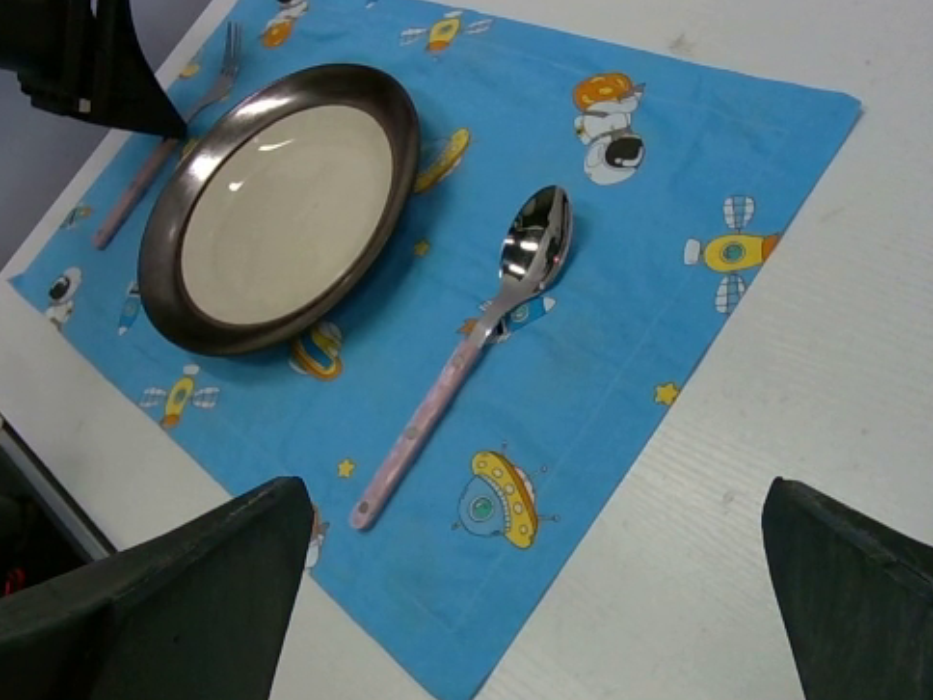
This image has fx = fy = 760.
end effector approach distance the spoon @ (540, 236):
9.5 in
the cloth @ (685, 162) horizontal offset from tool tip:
Right: 3.2 in
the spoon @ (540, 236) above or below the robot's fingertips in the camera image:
Above
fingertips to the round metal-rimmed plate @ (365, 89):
17.0 in
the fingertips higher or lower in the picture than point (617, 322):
Lower
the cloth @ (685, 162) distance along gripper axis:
10.9 in
